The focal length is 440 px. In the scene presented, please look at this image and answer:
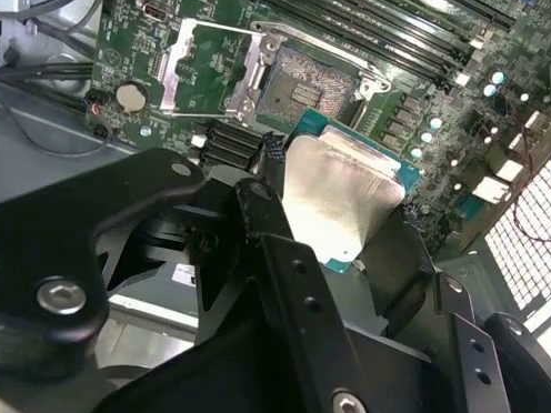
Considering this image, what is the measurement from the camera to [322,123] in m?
0.14

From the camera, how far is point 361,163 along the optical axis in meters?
0.14

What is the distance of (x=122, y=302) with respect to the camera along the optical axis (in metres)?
0.23

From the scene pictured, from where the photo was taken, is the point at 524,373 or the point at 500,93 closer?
the point at 524,373

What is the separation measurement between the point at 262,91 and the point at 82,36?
13.2 cm

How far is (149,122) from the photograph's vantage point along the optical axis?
1.098ft

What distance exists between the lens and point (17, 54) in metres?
0.33

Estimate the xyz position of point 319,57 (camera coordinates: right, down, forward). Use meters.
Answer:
(0.030, -0.100, 0.295)

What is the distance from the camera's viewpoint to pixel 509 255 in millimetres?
291

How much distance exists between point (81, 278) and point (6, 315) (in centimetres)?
1.1

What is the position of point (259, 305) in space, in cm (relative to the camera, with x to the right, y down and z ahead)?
(-0.3, 1.9, 8.5)

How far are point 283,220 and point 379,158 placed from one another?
0.05 m

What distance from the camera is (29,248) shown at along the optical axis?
0.220 ft

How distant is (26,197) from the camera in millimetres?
76

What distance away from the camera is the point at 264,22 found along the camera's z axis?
28.7 cm

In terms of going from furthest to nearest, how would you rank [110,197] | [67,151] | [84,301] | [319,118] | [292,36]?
[67,151] > [292,36] > [319,118] > [110,197] > [84,301]

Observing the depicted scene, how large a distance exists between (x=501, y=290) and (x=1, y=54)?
380 millimetres

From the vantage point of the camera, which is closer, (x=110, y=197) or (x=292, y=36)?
(x=110, y=197)

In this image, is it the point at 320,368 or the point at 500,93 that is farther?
the point at 500,93

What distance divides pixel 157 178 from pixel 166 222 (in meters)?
0.01

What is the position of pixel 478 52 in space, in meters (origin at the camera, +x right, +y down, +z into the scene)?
(0.132, -0.101, 0.281)

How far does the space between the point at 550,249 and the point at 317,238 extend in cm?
18.4

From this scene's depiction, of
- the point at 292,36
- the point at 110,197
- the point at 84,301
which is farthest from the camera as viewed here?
the point at 292,36
